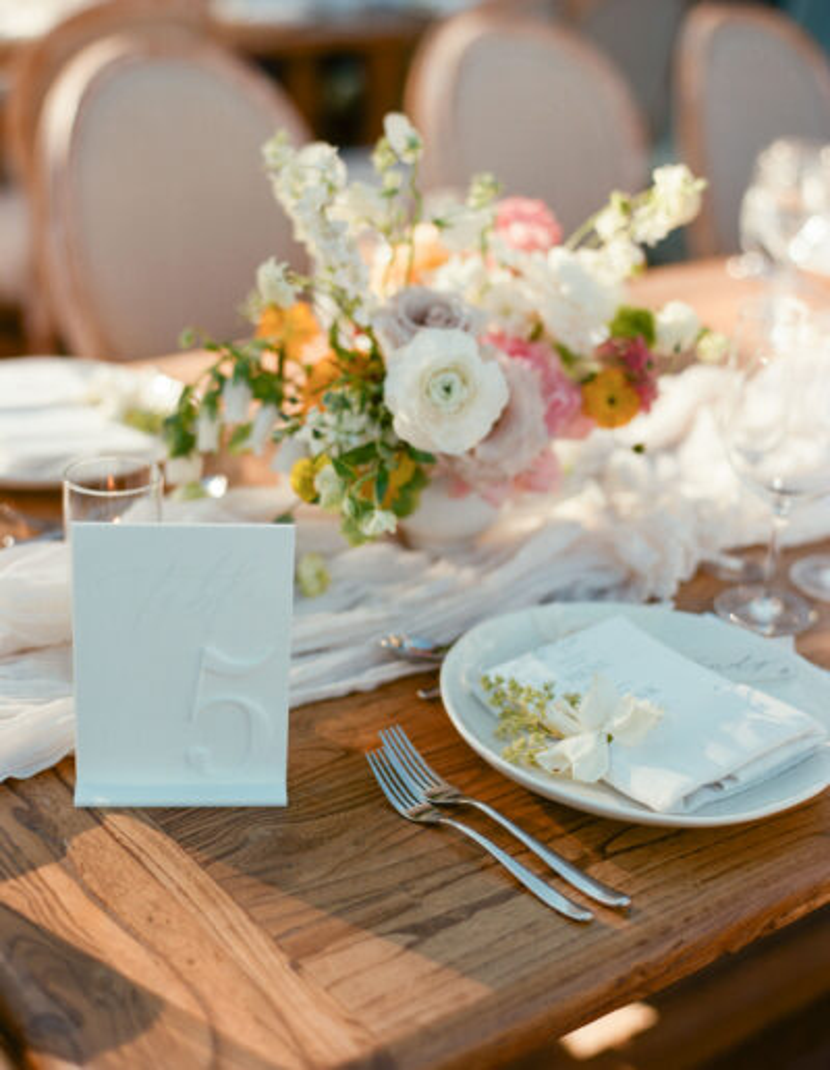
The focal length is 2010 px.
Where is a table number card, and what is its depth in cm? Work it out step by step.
Location: (181, 664)
Edges: (179, 805), (185, 525)
Size in the image = √((185 - 179)² + (805 - 525)²) = 280 px
Real size ≈ 17.0 cm
Depth = focal length × real size / size in the image = 2010 × 17.0 / 280 = 122.0 cm
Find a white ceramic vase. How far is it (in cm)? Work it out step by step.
Location: (447, 517)
Edges: (399, 527), (496, 507)
Size in the image = √((496 - 399)² + (527 - 507)²) = 99 px
Real size ≈ 7.4 cm
Depth = focal length × real size / size in the image = 2010 × 7.4 / 99 = 150.2 cm
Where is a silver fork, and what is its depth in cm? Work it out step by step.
Location: (459, 799)
Edges: (380, 737), (629, 905)
Size in the image = √((629 - 380)² + (905 - 737)²) = 300 px
Real size ≈ 18.8 cm
Depth = focal length × real size / size in the image = 2010 × 18.8 / 300 = 126.0 cm
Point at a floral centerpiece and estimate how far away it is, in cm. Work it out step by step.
Location: (436, 334)
Edges: (167, 421), (694, 214)
Size in the image = √((694 - 167)² + (421 - 214)²) = 566 px
Real size ≈ 40.1 cm
Depth = focal length × real size / size in the image = 2010 × 40.1 / 566 = 142.4 cm
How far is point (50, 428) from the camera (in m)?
1.660
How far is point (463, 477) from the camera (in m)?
1.433
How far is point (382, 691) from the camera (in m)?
1.360
